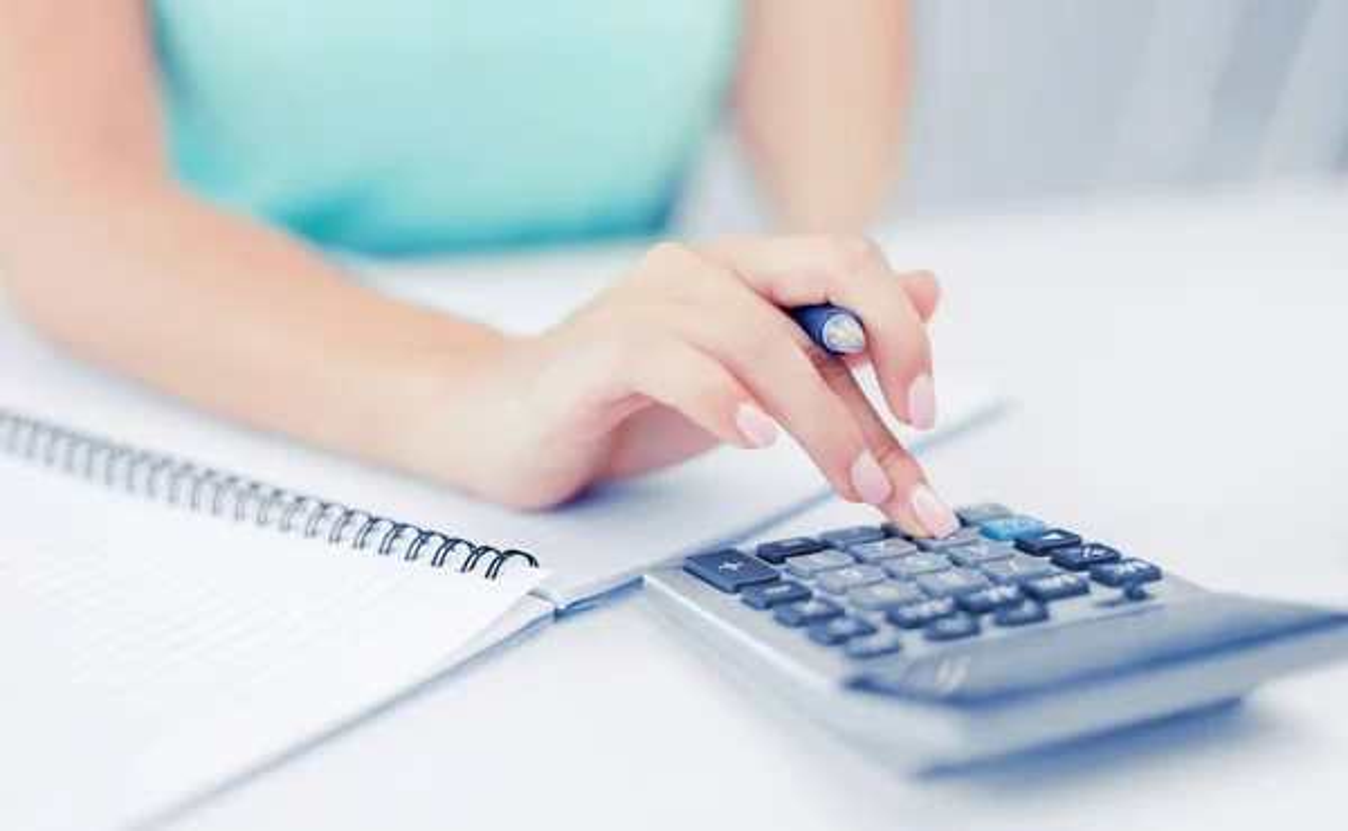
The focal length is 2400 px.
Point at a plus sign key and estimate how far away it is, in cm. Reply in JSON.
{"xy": [729, 569], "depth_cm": 53.5}
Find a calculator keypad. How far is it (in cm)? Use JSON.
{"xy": [926, 580], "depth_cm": 51.4}
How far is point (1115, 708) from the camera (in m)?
0.465
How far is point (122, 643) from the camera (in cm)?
51.7
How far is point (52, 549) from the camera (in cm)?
57.4
